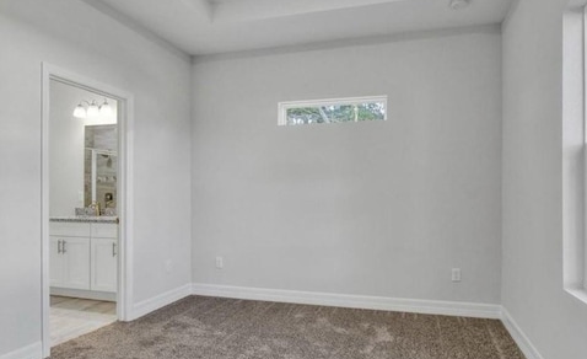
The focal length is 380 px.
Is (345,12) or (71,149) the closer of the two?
(345,12)

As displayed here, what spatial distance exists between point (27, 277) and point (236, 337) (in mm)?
1471

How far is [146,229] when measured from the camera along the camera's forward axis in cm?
363

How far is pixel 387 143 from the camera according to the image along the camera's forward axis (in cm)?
360

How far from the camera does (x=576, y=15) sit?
191 cm

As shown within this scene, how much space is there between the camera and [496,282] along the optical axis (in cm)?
329

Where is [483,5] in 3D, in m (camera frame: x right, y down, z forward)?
(1.52, -1.39, 2.99)

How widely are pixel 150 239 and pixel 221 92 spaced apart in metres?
1.68

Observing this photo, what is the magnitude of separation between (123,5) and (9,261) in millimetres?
2085

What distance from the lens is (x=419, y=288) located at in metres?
3.49

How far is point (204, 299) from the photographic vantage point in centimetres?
401

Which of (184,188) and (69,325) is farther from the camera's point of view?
(184,188)

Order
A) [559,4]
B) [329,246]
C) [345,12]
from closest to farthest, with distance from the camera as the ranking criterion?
[559,4]
[345,12]
[329,246]

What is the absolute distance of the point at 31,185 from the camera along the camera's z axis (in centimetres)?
261

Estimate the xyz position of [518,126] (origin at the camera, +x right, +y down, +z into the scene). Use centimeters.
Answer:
(168, -40, 275)

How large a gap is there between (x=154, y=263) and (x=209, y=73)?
81.5 inches

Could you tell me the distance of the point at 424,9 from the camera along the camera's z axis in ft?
10.2

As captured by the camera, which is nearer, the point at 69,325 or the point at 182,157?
the point at 69,325

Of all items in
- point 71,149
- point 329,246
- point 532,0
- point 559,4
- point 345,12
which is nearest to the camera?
point 559,4

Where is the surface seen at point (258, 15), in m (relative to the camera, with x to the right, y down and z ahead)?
(-0.30, -1.42, 3.34)

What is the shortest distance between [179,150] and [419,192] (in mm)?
2484

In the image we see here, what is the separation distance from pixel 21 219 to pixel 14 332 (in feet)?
2.33

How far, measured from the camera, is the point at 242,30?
11.7 ft
